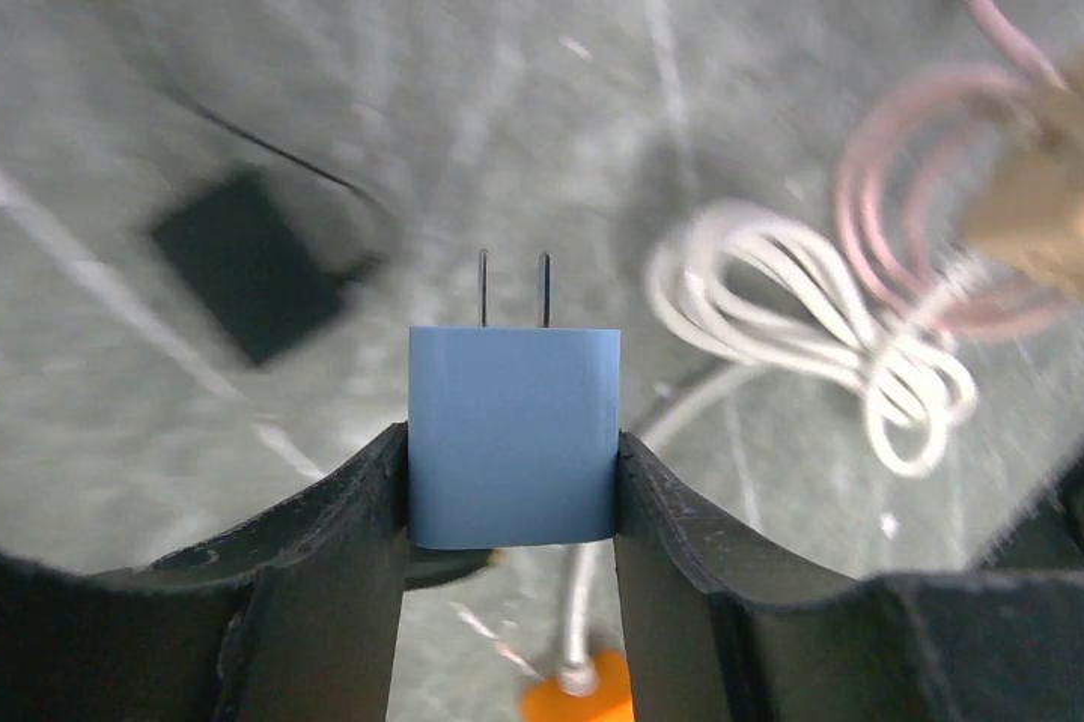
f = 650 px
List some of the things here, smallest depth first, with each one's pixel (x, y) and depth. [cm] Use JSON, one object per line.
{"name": "black plastic object", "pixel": [231, 245], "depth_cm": 17.2}
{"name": "white coiled cord", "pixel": [913, 391], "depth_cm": 28.5}

